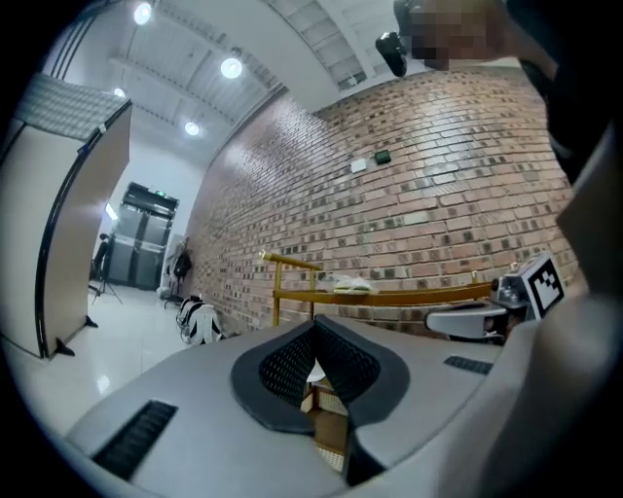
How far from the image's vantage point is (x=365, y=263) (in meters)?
0.70

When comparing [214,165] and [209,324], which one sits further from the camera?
[214,165]

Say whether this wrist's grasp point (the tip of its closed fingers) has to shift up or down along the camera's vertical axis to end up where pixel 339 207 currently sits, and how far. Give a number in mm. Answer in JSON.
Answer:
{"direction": "up", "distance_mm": 286}

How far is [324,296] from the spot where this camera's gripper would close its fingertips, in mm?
265

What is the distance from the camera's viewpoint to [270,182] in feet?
4.66

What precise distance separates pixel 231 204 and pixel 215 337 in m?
1.70

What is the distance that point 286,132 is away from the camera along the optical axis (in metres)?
1.56

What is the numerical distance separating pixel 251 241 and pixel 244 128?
12.578 ft

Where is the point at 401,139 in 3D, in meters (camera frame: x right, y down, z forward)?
(0.552, -0.672, 0.725)

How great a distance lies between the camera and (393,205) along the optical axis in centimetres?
68.6

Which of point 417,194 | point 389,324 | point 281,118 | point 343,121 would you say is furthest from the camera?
point 281,118

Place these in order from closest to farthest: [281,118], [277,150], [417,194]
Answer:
[417,194]
[277,150]
[281,118]

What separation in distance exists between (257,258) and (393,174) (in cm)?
116.9

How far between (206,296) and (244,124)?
15.177ft

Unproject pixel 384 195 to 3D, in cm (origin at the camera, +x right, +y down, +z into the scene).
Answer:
(38.2, -26.8, 72.4)

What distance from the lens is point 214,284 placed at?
1631 millimetres

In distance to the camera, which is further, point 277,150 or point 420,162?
point 277,150

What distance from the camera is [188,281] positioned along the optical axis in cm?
250.4

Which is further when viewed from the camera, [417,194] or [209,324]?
[209,324]

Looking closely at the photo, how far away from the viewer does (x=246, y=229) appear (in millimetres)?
1444

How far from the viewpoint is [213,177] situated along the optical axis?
336.8cm

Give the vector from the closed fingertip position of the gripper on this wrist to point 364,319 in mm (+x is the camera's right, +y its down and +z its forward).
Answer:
(232, 298, 524)

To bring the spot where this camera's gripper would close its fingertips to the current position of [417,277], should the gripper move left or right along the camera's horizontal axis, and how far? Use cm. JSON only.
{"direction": "right", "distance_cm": 44.1}

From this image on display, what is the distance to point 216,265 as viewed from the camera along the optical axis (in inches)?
67.48

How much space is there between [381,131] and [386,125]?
2.87 inches

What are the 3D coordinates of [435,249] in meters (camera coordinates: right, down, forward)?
(0.532, 0.017, 0.535)

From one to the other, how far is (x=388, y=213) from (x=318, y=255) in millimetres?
454
